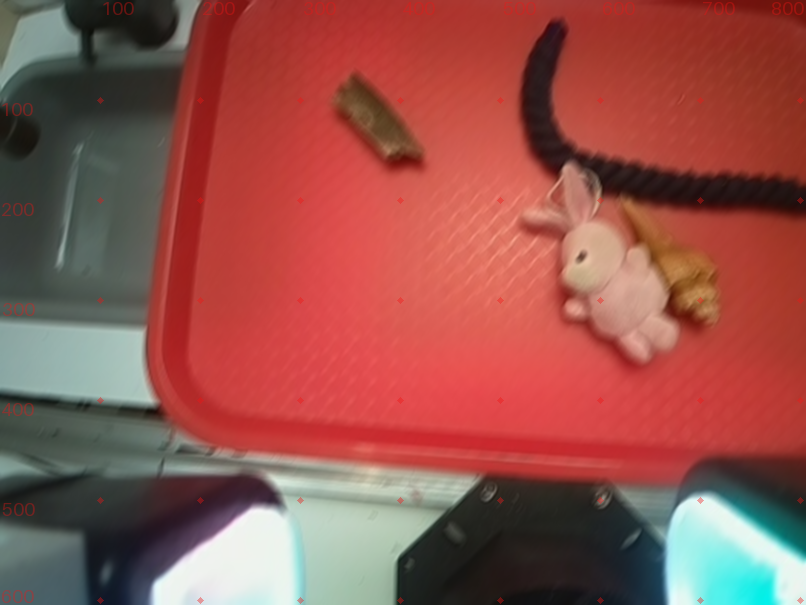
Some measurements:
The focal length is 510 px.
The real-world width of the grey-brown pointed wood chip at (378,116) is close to 2.1 cm.
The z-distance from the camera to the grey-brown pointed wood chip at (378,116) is 27.8 cm.
